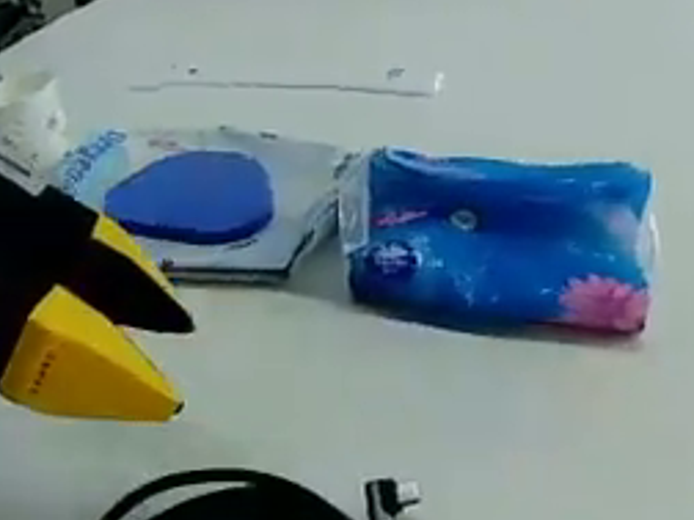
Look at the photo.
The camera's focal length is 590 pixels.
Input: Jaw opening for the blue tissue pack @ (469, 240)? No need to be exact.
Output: 74 mm
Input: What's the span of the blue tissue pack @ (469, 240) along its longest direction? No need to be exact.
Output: 144 mm
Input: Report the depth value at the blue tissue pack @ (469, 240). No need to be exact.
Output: 260 mm
